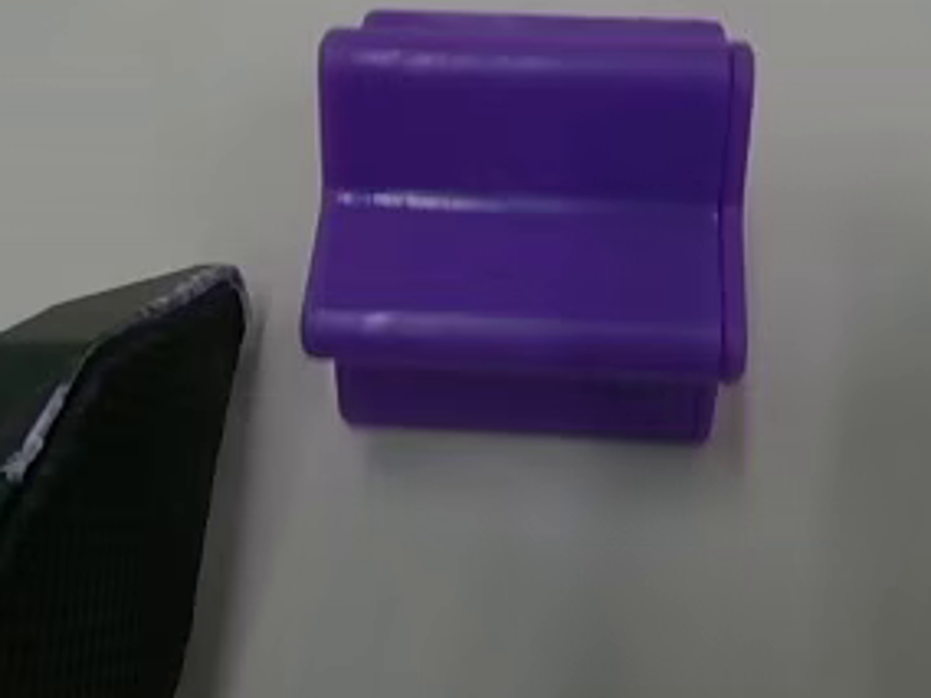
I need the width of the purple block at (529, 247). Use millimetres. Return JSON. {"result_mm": 32}
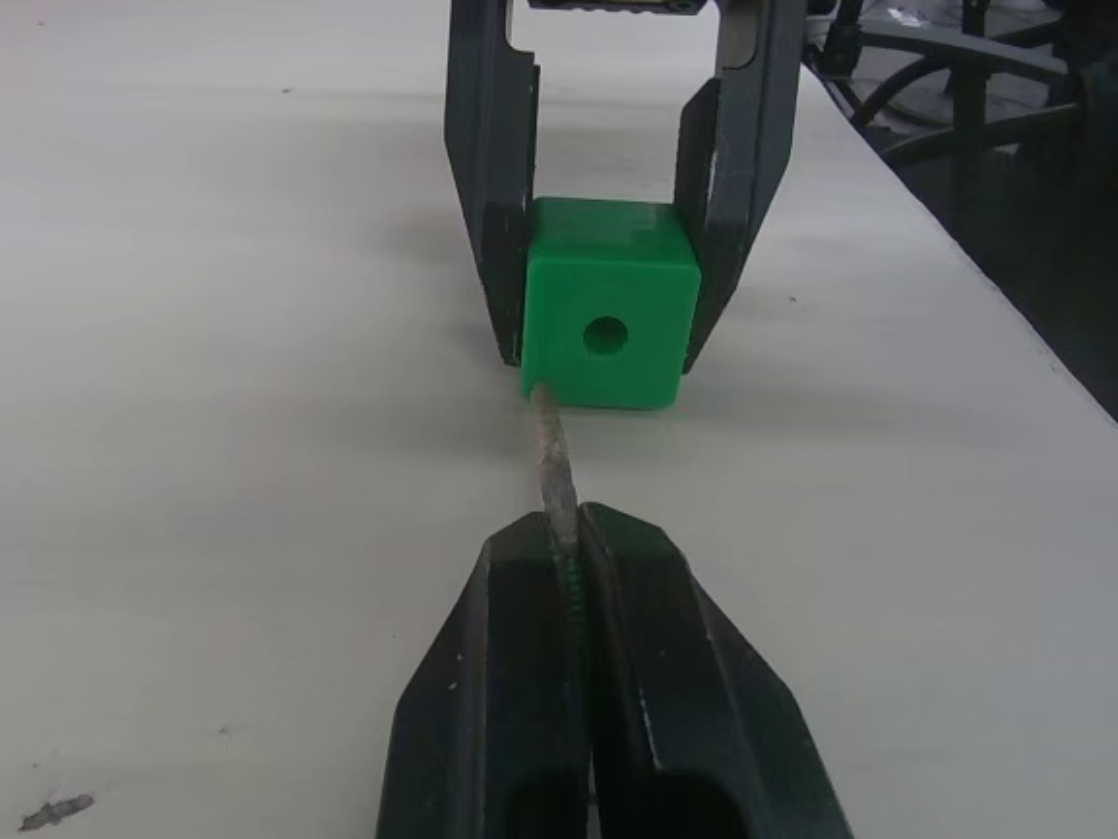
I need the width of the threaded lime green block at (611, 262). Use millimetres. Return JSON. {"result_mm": 27}
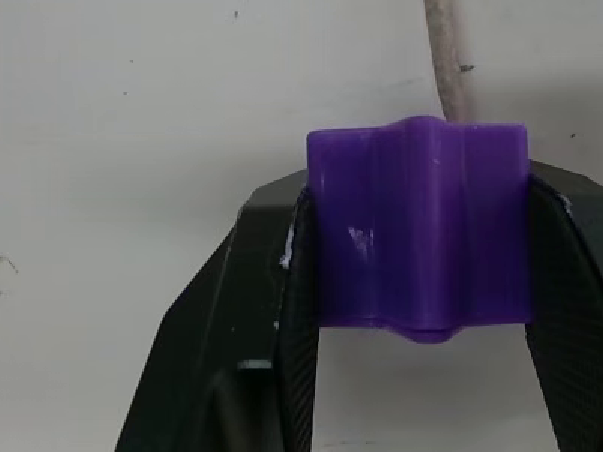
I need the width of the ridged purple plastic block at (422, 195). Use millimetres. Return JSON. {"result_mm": 29}
